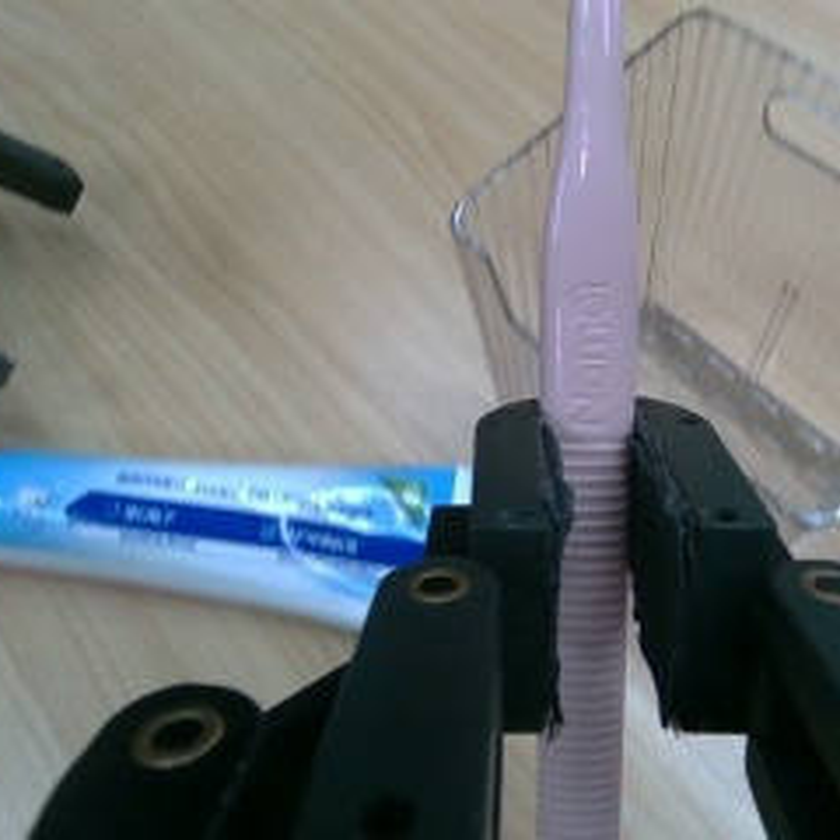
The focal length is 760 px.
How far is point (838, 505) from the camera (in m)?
0.143
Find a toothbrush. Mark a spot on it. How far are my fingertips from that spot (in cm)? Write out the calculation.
Where the fingertips would meet: pixel (579, 477), depth ≈ 11.2 cm
Toothbrush: pixel (596, 264), depth ≈ 9.5 cm
Ahead = object depth - fingertip depth = 9.5 - 11.2 = -1.7 cm
Right of the fingertips ≈ 0.1 cm
Down from the fingertips ≈ -2.8 cm
Straight-line distance = sqrt(ahead^2 + right^2 + down^2) = sqrt((-1.7)^2 + 0.1^2 + (-2.8)^2) = 3.3 cm
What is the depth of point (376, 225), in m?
0.320
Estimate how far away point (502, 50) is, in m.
0.366
